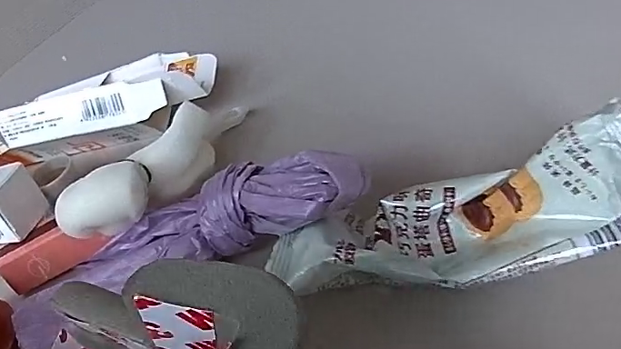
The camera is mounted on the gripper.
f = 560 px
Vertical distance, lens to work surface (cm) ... 15.7
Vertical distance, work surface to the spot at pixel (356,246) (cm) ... 2.8
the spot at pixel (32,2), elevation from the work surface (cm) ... 3.8
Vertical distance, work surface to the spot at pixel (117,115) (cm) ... 3.1
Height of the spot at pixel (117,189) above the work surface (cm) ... 4.7
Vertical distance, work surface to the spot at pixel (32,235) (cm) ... 2.1
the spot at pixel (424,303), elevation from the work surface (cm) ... 0.0
